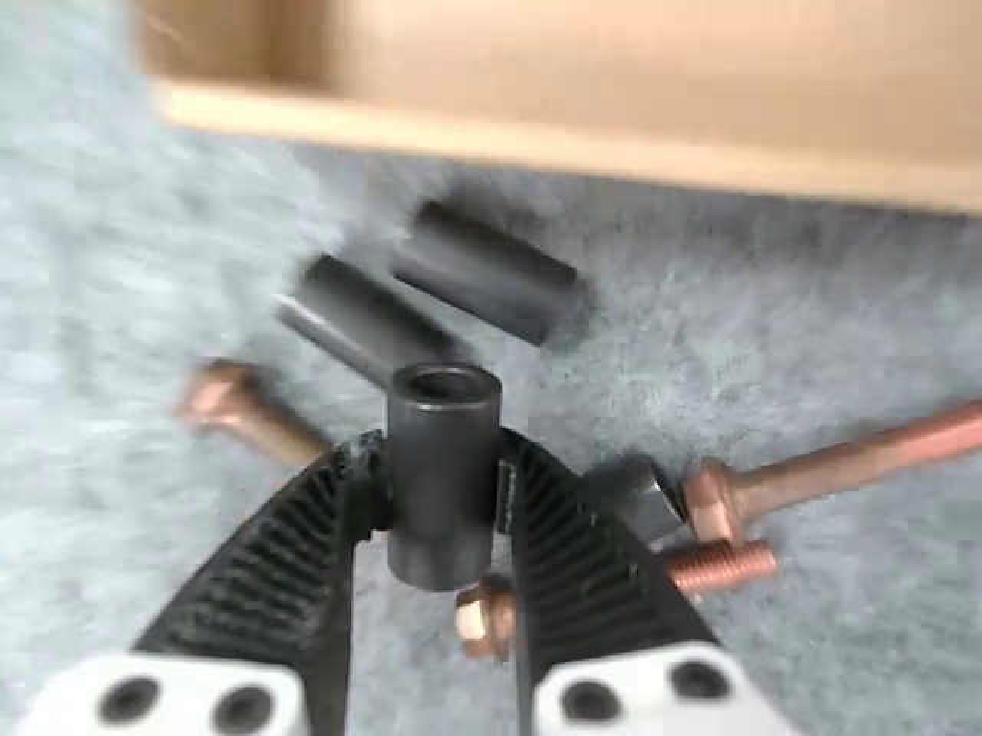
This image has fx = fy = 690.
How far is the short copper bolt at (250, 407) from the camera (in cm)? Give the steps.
Actual size ≈ 3.5 cm
Edge pixels: (192, 382), (324, 440)
Apparent size = sqrt((324 - 192)^2 + (440 - 382)^2) = 144 px
Distance from the camera = focal length * actual size / apparent size = 690 * 3.5 / 144 = 16.8 cm
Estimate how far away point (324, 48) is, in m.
0.145
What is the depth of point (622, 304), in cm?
15.3
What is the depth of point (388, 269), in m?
0.157
